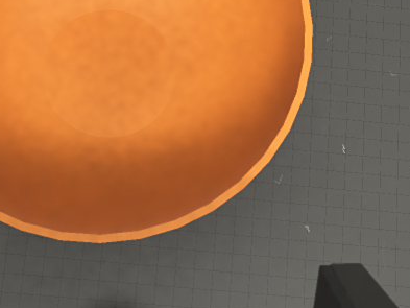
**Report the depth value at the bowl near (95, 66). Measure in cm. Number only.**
23.2

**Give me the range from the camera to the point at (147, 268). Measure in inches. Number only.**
8.8

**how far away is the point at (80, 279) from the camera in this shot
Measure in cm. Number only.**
21.8

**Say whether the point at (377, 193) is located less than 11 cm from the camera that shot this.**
no

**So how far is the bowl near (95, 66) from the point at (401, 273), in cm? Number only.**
18.7

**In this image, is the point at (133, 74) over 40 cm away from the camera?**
no

